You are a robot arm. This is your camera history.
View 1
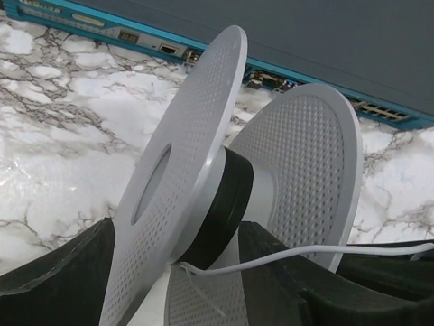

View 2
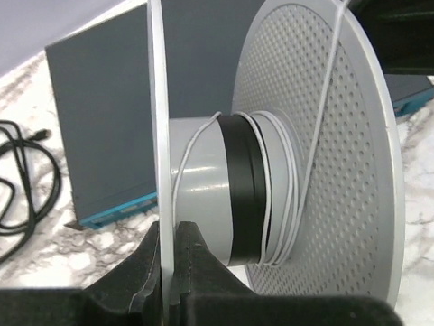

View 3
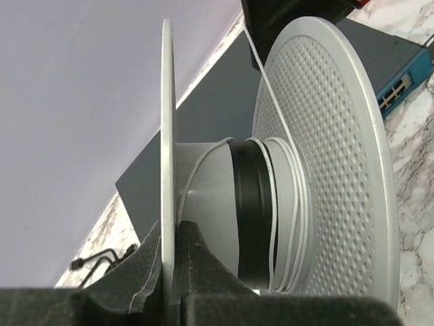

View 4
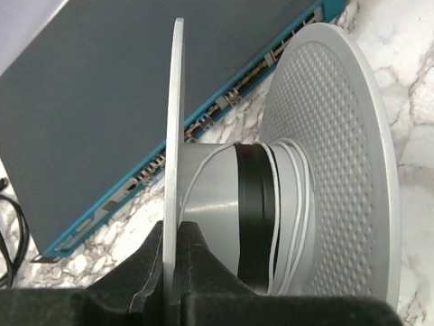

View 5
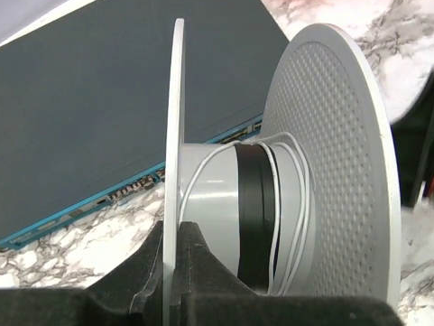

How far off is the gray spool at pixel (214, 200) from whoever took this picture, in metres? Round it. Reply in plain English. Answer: The distance from the camera to the gray spool at pixel (214, 200) is 0.15 meters.
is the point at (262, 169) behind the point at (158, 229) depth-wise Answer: Yes.
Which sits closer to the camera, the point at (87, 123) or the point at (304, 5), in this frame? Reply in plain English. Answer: Measured from the camera, the closer of the point at (87, 123) and the point at (304, 5) is the point at (87, 123).
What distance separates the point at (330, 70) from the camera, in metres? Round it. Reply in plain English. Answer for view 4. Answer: The depth of the point at (330, 70) is 0.15 meters.
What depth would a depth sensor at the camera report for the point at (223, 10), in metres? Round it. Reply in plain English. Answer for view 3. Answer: Looking through the camera, the point at (223, 10) is about 0.72 meters away.
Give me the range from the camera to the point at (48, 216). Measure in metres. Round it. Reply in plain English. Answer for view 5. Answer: The estimated depth of the point at (48, 216) from the camera is 0.41 meters.
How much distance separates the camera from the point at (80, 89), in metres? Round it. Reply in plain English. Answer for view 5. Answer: The estimated depth of the point at (80, 89) from the camera is 0.47 meters.
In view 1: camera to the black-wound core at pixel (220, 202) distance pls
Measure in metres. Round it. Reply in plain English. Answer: The camera's distance to the black-wound core at pixel (220, 202) comes out to 0.18 meters.
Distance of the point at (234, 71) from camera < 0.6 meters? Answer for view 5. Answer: Yes.
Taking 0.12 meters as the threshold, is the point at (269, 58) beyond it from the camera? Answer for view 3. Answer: Yes.
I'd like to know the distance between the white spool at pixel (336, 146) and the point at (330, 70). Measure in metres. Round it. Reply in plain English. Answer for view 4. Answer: Going straight from the white spool at pixel (336, 146) to the point at (330, 70) covers 0.03 meters.
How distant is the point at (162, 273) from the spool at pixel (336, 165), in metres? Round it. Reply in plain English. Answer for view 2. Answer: The distance from the spool at pixel (336, 165) to the point at (162, 273) is 0.08 meters.
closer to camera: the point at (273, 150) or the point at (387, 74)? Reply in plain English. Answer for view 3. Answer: Between the point at (273, 150) and the point at (387, 74), the one closer to the camera is the point at (273, 150).
